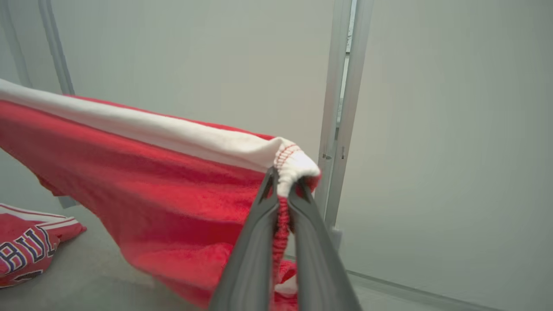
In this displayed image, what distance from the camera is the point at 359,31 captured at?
0.443m

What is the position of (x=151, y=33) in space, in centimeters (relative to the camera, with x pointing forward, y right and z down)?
(59.2, -35.3, -34.6)

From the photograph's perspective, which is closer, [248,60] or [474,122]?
[474,122]

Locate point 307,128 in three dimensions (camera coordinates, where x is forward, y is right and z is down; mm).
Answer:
(540, 81, -67)

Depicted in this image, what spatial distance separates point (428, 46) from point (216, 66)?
48.7cm

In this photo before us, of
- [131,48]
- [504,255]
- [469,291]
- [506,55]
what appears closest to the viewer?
[506,55]

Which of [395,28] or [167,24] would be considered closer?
[395,28]

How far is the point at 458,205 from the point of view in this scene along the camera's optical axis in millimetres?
471

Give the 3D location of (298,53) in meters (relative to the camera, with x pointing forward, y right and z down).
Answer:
(0.493, 0.054, -0.237)

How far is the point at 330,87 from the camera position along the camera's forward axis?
1.620 feet

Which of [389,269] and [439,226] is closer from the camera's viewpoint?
[439,226]

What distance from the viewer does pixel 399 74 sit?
442mm

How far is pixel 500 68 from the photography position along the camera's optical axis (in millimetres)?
379

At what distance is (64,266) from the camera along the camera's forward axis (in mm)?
335

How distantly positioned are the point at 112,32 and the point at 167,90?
254 mm

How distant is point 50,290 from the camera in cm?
29.4

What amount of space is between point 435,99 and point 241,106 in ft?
1.475

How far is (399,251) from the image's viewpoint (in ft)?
1.807

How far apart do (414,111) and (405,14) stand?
0.194m

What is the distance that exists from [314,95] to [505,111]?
0.378m

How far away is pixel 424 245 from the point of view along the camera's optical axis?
20.59 inches

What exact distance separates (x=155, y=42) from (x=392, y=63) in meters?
0.623

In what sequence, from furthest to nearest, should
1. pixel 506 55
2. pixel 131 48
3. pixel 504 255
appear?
pixel 131 48
pixel 504 255
pixel 506 55
